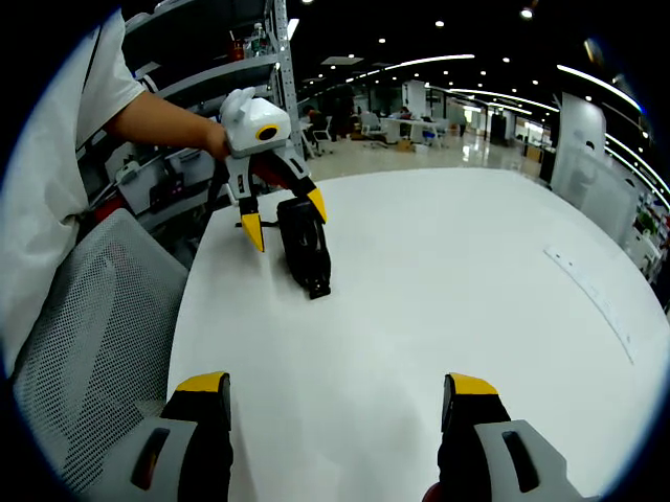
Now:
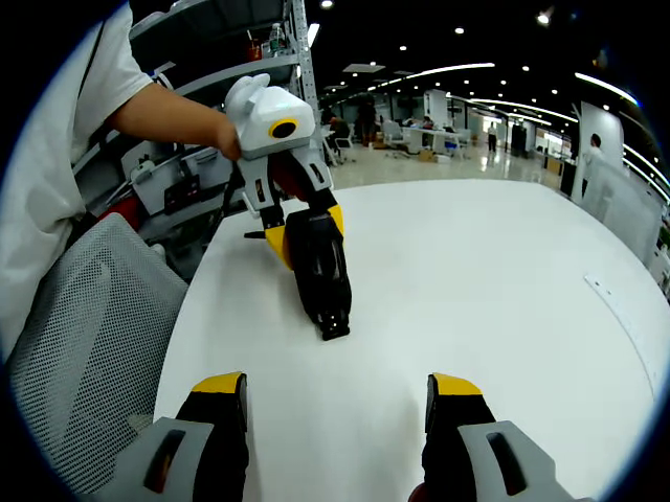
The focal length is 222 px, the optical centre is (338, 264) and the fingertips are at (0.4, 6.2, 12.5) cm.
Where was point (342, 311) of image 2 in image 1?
[323, 274]
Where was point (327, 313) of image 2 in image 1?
[311, 278]
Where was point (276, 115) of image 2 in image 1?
[262, 122]
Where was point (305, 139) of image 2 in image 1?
[283, 140]
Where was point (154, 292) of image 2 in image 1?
[160, 279]
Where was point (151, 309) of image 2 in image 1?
[157, 294]
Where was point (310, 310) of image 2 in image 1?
[297, 276]
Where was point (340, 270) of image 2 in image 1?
[321, 243]
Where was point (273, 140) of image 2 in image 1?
[259, 142]
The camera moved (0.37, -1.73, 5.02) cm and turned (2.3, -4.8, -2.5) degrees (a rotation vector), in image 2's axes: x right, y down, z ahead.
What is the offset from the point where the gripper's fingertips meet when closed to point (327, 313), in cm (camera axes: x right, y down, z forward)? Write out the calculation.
In image 1: (311, 278)
Lens distortion: small
Corrected for the turn = (311, 278) rotated by (-2.3, 4.8, 2.5) degrees = (329, 286)
Shift in y = 286 − 313 = -27 px
Pixels from centre = 286 − 264 = 22 px
Depth = (focal length × move down − pixels from centre × move ahead) / shift = (222 × (-1.73) − 22 × 5.02) / (-27) = (-384.06 − 110.44) / (-27) = -494.5 / (-27) = 18.3 cm
Right of the camera = (x − centre x) × depth / focal length = (327 − 338) × 18.3 / 222 = -0.9 cm
Down from the camera = (y − centre y) × depth / focal length = (313 − 264) × 18.3 / 222 = 4.0 cm
Offset = (right, down, depth) − fingertips = (-0.9, 4.0, 18.3) − (0.4, 6.2, 12.5) = (-1.3, -2.2, 5.8) cm
Between the fingers? no
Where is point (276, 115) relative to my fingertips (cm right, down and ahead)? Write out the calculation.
In image 1: (262, 122)
Lens distortion: too large to triangulate
Depth by eye ≈ 15.1 cm
Right of the camera ≈ -5.2 cm
Down from the camera ≈ -12.6 cm
Offset = (right, down, depth) − fingertips = (-5.2, -12.6, 15.1) − (0.4, 6.2, 12.5) = (-5.6, -18.8, 2.6) cm
Between the fingers? no
